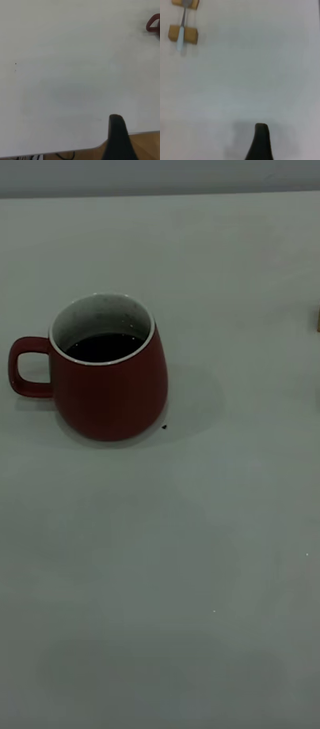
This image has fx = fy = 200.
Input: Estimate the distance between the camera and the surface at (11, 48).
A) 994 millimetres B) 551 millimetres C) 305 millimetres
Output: B
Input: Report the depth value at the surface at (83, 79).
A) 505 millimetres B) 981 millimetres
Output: A
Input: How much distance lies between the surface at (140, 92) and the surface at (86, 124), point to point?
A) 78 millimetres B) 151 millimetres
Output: B
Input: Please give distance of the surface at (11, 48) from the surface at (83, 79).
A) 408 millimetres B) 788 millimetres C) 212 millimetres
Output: C
